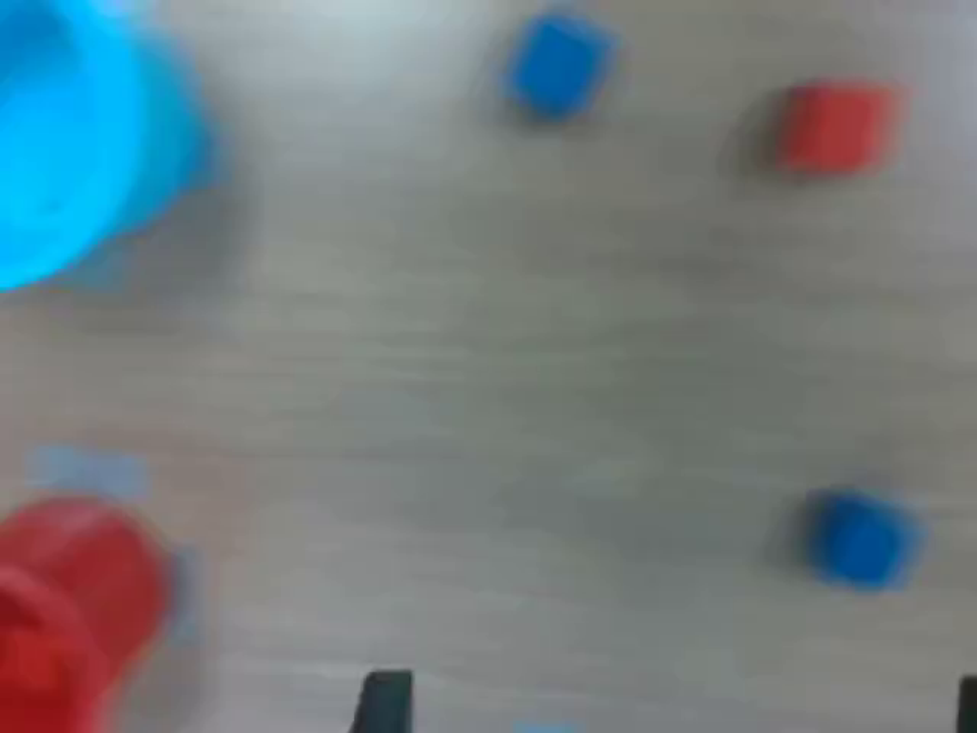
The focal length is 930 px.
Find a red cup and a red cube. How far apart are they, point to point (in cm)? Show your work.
Red cup: at (83, 571), depth: about 32.3 cm
Red cube: at (840, 121), depth: about 29.5 cm
Gap across the image: about 29.0 cm
Depth gap = 32.3 - 29.5 = 2.8 cm
Total distance = sqrt(gap across the image^2 + depth gap^2) = sqrt(29.0^2 + 2.8^2) = 29.1 cm
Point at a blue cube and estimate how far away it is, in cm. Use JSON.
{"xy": [561, 64], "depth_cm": 29.6}
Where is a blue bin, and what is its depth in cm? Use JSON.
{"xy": [69, 179], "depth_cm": 33.7}
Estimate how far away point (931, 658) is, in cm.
37.2
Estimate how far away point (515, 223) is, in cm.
33.6
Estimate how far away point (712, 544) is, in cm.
36.5
